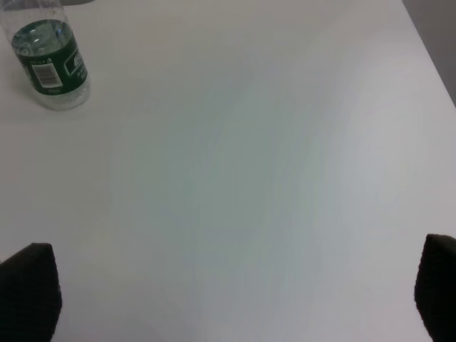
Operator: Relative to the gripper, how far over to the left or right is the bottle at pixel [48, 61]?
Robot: Left by 169 millimeters.
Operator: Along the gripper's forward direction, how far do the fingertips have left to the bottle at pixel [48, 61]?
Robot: Approx. 313 millimeters.
